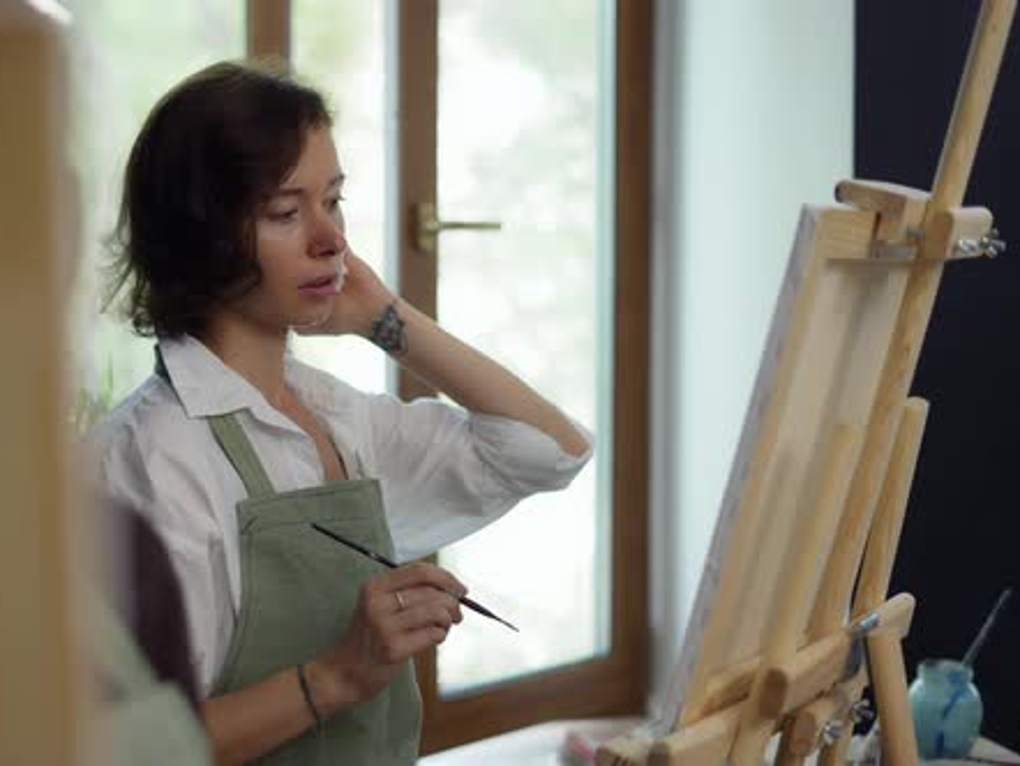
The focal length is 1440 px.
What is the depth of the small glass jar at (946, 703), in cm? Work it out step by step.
Edges: (946, 659), (946, 758)
Real span ≈ 12.5 cm
Span in the image = 758 − 659 = 99 px
Depth = focal length × real span ÷ span in the image = 1440 × 12.5 ÷ 99 = 181.8 cm
